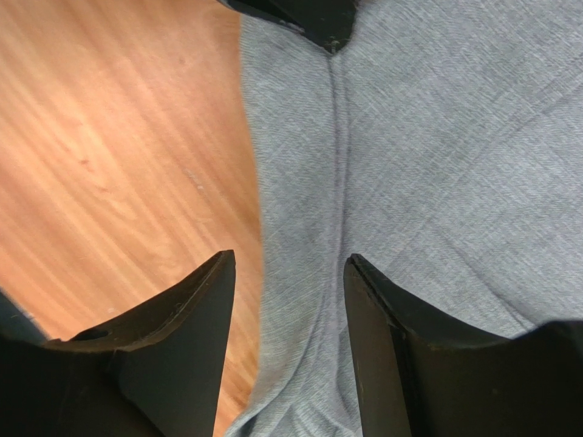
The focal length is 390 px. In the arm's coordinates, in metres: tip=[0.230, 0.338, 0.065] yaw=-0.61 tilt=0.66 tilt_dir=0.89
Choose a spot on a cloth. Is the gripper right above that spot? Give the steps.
Cloth: pixel (467, 144)
Where the gripper would land: (284, 234)
Offset right in the image ≈ 0.091 m
Offset up in the image ≈ 0.041 m
Image right, in the arm's axes = (cos(yaw), sin(yaw)) = (cos(-0.61), sin(-0.61)) = (0.820, -0.573)
Image up, in the arm's axes = (-sin(yaw), cos(yaw)) = (0.573, 0.820)
Move = offset right × image right + offset up × image up = 0.091 × (0.820, -0.573) + 0.041 × (0.573, 0.820) = (0.098, -0.019) m
New position = tip + move = (0.230, 0.338) + (0.098, -0.019) = (0.328, 0.319) m
Distance to move = √(0.098² + (-0.019)²) = 0.100 m
Lined up (within 0.02 m)? 0.100 ≥ 0.02, so no
